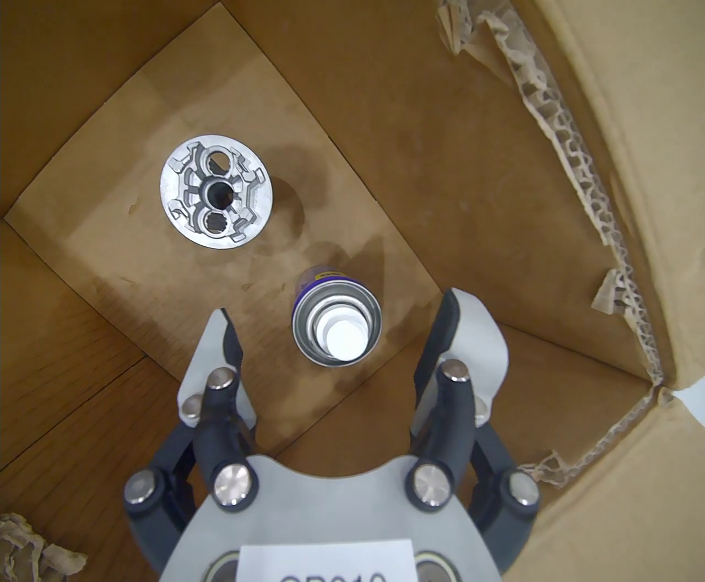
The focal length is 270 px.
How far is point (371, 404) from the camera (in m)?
0.218
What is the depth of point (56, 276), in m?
0.185
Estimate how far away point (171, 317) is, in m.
0.207
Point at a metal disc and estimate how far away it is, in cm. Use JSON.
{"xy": [218, 206], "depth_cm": 15.0}
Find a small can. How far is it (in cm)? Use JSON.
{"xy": [336, 316], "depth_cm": 12.5}
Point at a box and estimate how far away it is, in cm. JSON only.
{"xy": [94, 118], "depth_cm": 16.6}
